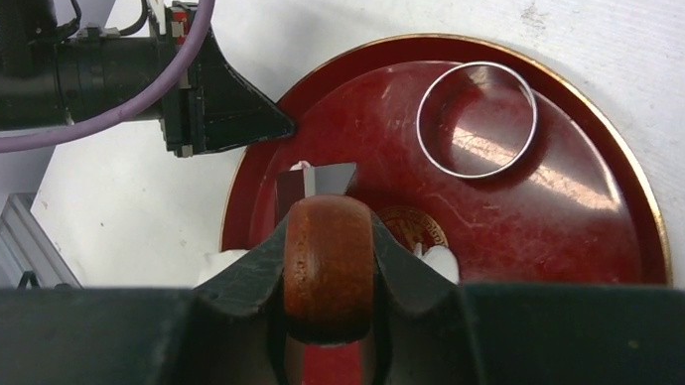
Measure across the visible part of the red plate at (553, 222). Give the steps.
Physical span: about 13.4 cm
Edge pixels: (448, 244), (474, 39)
Span in the image = sqrt((474 - 448)^2 + (244 - 39)^2) = 207 px
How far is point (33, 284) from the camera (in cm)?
49.8
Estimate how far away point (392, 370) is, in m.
0.075
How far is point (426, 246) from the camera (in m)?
0.291
